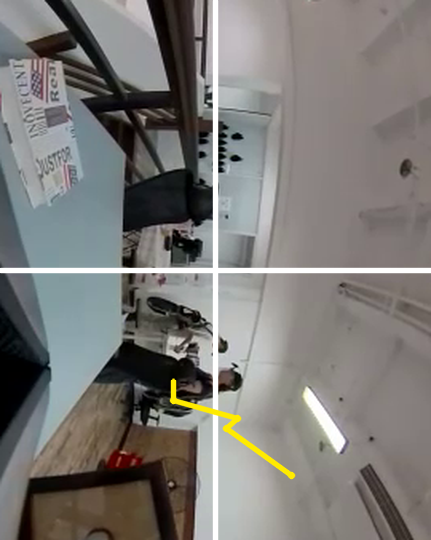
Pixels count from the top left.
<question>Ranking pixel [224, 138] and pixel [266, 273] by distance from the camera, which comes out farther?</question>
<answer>pixel [224, 138]</answer>
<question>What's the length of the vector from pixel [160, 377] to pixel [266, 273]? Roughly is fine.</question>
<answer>about 9 ft</answer>
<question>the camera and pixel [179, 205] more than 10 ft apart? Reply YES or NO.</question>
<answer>NO</answer>
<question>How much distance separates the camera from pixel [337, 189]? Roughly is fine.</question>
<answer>about 12 ft</answer>
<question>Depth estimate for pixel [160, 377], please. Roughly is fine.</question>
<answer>about 5 ft</answer>
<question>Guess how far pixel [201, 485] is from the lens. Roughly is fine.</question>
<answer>about 8 ft</answer>
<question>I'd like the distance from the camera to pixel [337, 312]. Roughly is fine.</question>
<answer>about 13 ft</answer>
